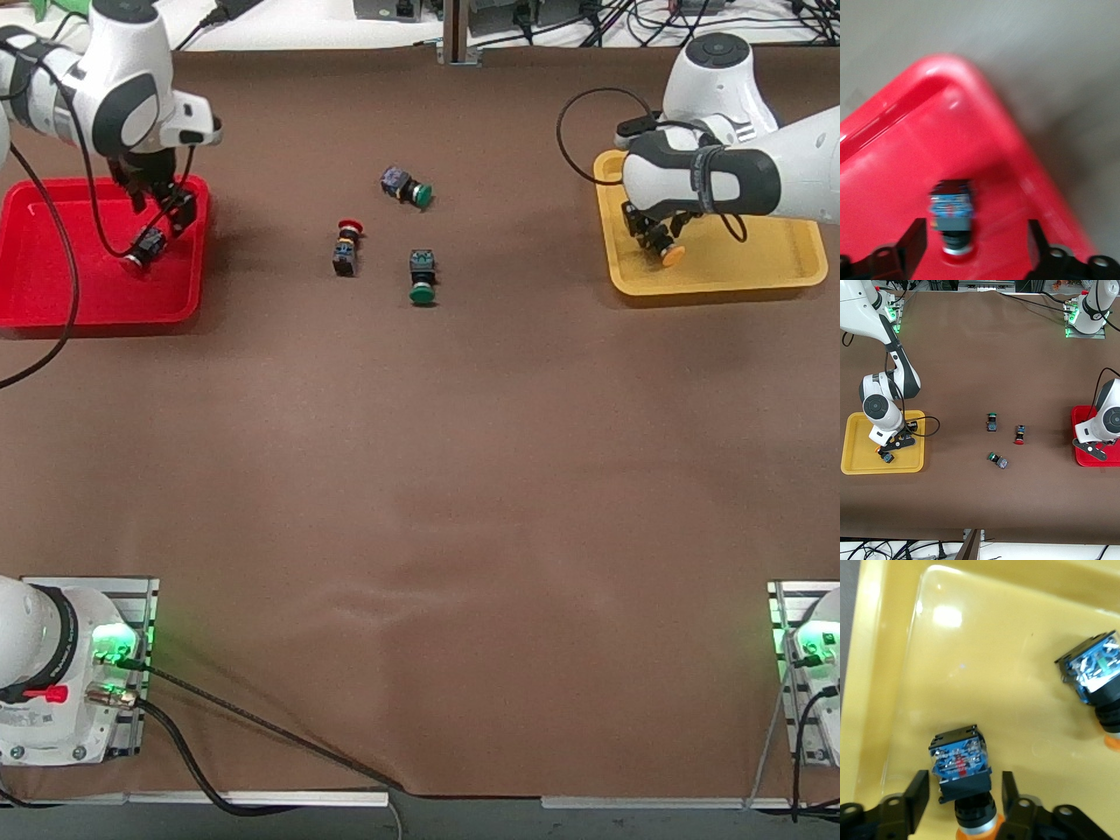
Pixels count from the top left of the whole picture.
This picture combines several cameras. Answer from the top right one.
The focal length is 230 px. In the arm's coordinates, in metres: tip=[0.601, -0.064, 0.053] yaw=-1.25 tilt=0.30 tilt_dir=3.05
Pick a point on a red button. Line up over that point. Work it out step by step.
Red button: pixel (953, 218)
Where the gripper would land: (988, 184)
Error right in the image ≈ -0.029 m
Error up in the image ≈ -0.023 m
Image right, in the arm's axes = (cos(yaw), sin(yaw)) = (cos(-1.25), sin(-1.25)) = (0.315, -0.949)
Image up, in the arm's axes = (-sin(yaw), cos(yaw)) = (0.949, 0.315)
Move = error right × image right + error up × image up = -0.029 × (0.315, -0.949) + (-0.023) × (0.949, 0.315) = (-0.031, 0.020) m
New position = tip + move = (0.601, -0.064) + (-0.031, 0.020) = (0.570, -0.044) m
Distance to move = √((-0.031)² + 0.020²) = 0.037 m
Lined up to begin with (within 0.02 m)? 0.037 ≥ 0.02, so no
